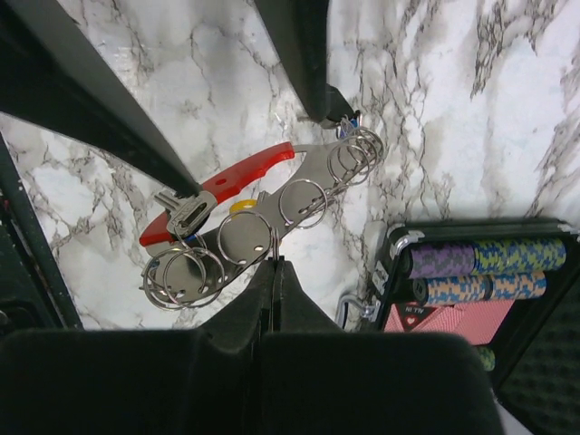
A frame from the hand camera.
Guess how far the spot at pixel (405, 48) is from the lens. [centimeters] 27.1 centimeters.
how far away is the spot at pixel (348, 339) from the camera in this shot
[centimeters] 3.3 centimeters.
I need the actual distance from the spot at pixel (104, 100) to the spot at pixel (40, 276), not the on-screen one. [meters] 0.357 meters.
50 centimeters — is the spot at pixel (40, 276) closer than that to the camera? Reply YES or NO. YES.
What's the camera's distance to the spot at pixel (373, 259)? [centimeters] 39.4 centimeters.
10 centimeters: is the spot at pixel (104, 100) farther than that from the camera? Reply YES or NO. NO.
